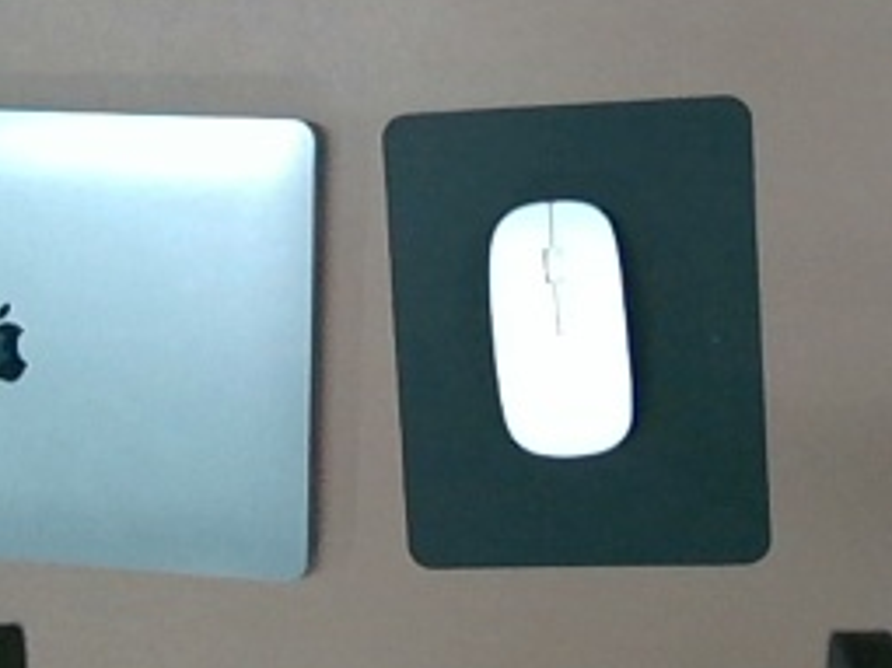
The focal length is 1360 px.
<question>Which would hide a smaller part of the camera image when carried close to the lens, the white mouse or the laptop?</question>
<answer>the white mouse</answer>
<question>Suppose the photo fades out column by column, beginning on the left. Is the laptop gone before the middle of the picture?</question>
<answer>yes</answer>
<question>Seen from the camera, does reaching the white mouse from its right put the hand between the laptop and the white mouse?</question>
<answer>no</answer>
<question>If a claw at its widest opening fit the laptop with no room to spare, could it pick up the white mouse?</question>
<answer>yes</answer>
